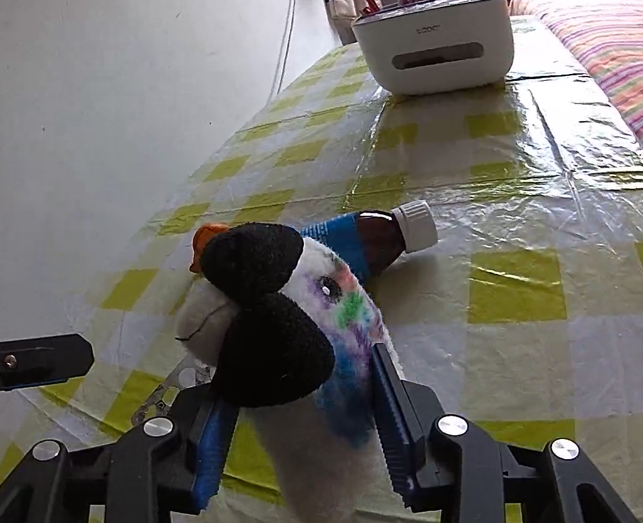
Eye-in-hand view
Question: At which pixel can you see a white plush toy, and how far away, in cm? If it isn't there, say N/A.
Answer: x=293, y=307, 10 centimeters

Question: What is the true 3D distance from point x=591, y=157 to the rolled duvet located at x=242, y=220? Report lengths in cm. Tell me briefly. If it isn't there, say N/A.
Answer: N/A

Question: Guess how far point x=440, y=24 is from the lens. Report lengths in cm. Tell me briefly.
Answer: The camera depth at point x=440, y=24 is 36 centimeters.

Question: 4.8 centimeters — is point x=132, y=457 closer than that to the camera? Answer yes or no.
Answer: No.

